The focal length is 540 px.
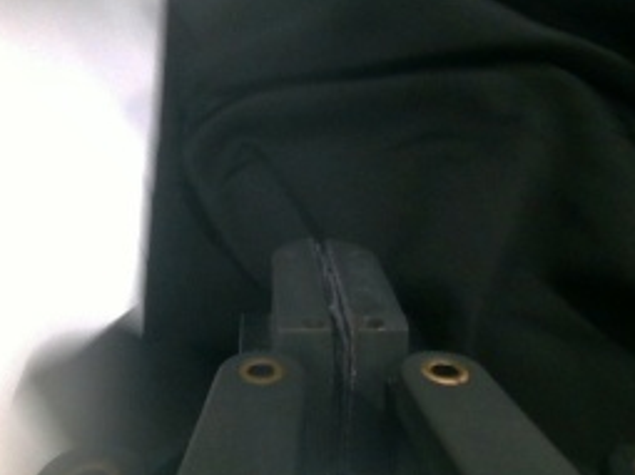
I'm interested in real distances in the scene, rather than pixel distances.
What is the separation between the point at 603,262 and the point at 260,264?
73 mm

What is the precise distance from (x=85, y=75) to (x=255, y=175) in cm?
6.3

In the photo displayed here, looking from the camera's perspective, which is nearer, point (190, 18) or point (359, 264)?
point (359, 264)

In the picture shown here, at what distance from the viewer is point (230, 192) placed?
12.6cm

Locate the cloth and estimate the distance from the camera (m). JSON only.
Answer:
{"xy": [514, 165], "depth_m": 0.130}

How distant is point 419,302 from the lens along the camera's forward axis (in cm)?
11.9

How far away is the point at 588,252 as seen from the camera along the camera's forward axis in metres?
0.123

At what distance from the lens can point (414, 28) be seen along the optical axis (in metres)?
0.141

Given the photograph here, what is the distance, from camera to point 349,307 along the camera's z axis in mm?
81

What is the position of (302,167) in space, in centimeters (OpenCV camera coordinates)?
(-0.4, -1.7, 13.2)

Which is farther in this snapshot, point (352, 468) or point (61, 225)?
point (61, 225)

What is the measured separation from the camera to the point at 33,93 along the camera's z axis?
14.8cm

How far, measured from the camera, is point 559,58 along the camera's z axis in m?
0.136

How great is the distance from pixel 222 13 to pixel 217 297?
8.3cm

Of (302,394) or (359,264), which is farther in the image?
(359,264)

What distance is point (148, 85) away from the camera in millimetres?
140

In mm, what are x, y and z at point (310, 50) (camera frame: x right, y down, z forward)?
(-2, -49, 142)
